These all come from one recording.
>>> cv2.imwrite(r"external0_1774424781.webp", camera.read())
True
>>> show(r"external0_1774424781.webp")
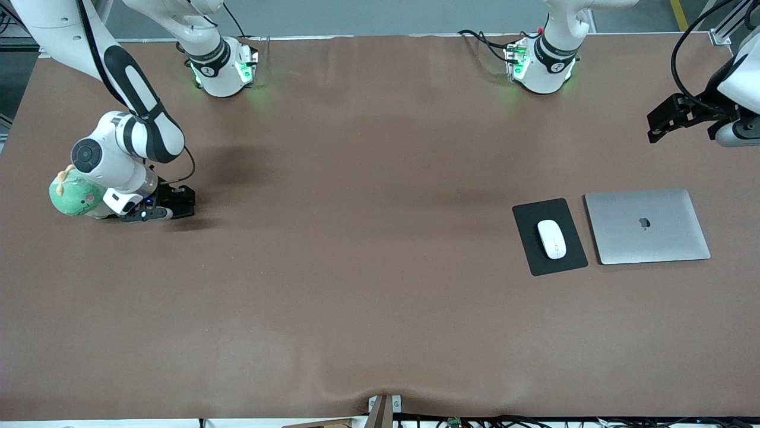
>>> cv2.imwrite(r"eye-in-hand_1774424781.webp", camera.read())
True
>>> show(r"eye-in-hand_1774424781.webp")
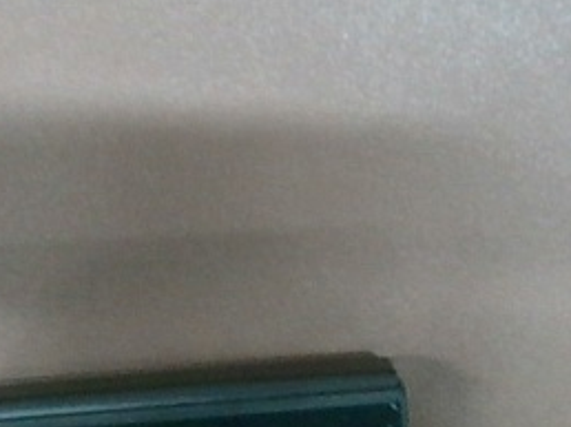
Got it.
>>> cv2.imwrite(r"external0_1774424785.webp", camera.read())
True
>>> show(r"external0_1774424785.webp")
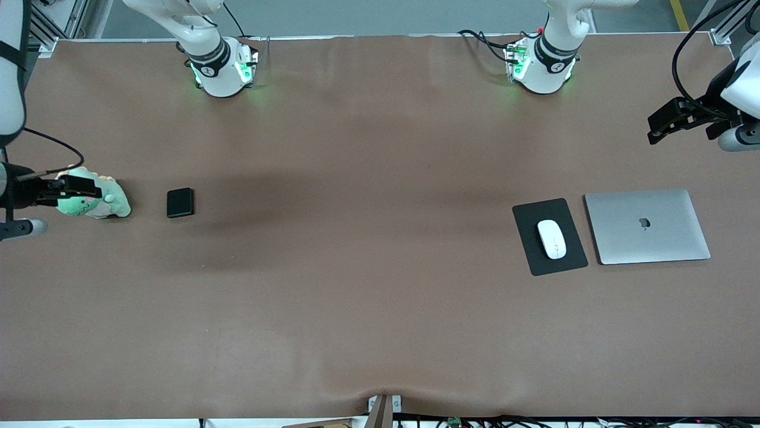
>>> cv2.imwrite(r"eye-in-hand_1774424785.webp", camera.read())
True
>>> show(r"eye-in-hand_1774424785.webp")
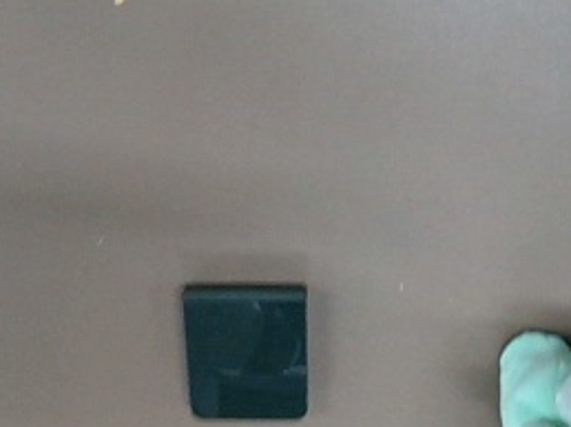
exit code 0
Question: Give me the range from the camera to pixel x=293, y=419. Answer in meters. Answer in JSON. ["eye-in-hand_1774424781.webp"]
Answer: {"answer_m": 0.124}

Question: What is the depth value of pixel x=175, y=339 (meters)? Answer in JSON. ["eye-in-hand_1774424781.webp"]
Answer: {"answer_m": 0.140}

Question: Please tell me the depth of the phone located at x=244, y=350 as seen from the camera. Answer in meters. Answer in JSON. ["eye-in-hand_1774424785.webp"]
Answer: {"answer_m": 0.489}

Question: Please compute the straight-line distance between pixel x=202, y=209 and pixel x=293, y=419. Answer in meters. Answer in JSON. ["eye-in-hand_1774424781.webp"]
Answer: {"answer_m": 0.036}

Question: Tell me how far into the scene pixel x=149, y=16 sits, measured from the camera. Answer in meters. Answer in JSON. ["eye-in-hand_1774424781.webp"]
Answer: {"answer_m": 0.133}

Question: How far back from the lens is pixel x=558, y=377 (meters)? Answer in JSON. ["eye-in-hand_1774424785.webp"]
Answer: {"answer_m": 0.443}

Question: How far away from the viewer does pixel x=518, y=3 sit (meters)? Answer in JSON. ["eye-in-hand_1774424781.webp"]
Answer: {"answer_m": 0.132}

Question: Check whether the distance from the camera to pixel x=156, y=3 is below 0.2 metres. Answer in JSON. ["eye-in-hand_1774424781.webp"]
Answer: {"answer": true}

